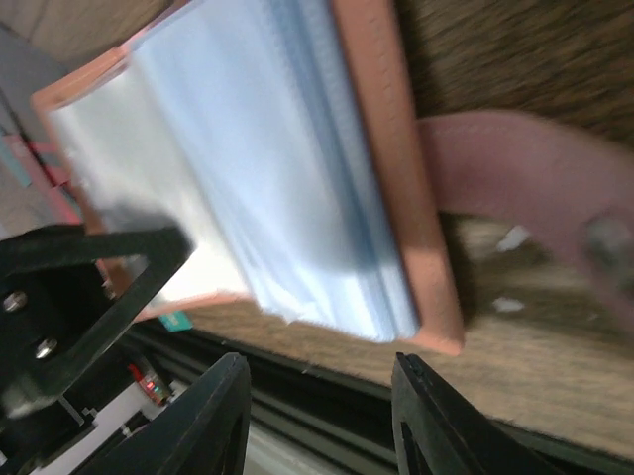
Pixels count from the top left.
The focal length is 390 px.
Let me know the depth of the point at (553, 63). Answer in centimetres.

The point at (553, 63) sits about 6.1 cm away.

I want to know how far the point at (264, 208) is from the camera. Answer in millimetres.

Approximately 109 mm.

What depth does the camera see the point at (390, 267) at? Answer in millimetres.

It's roughly 96 mm from the lens.

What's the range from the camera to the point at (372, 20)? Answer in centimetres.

I'd estimate 7.4 cm.

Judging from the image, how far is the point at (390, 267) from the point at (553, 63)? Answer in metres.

About 0.053 m apart.

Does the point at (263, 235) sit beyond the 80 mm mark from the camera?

yes

